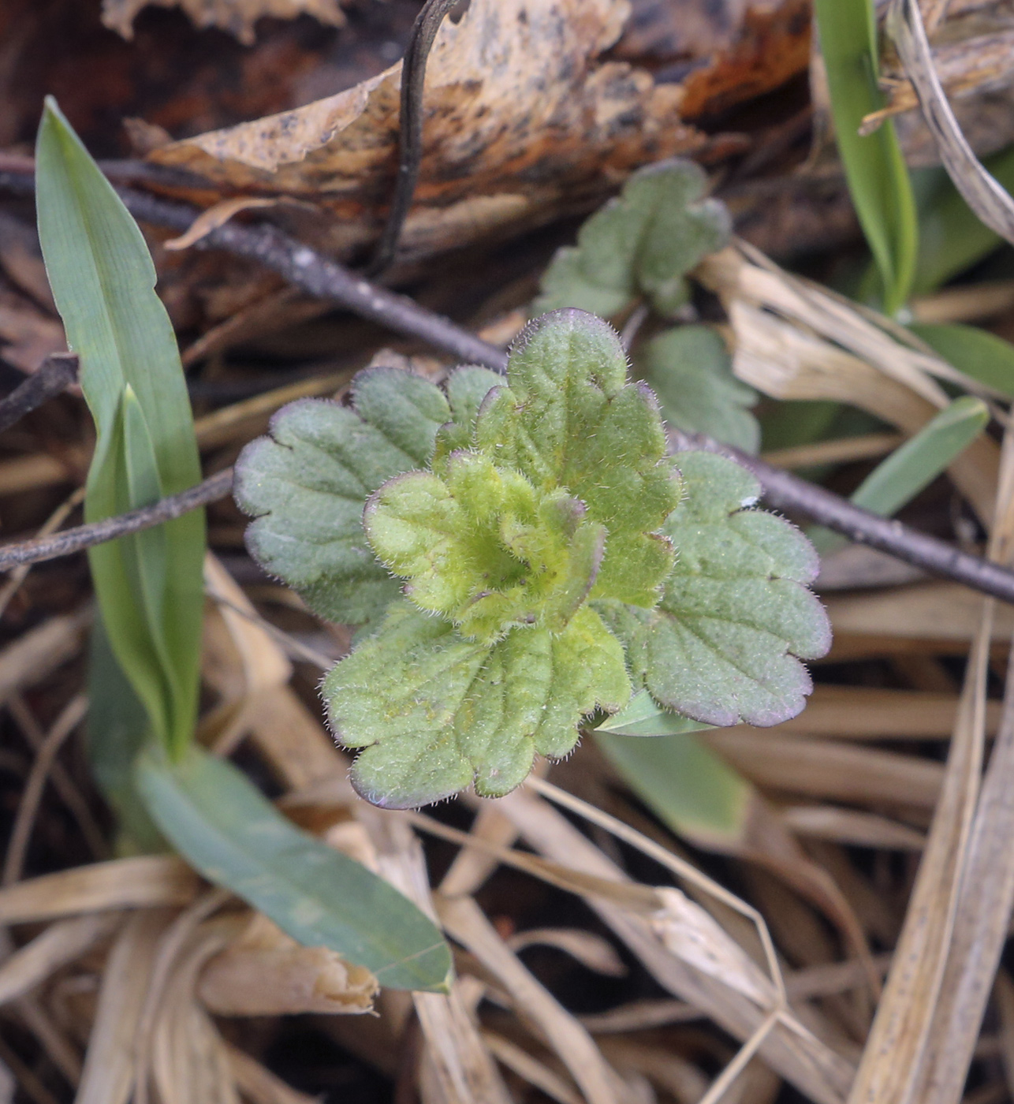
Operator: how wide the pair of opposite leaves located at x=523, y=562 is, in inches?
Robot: 1.3 inches
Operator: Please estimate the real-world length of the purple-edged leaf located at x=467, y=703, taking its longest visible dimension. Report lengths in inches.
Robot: 0.7 inches
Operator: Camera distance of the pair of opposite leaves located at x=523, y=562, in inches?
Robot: 3.2 inches
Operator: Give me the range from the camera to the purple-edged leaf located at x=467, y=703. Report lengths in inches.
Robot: 3.1 inches
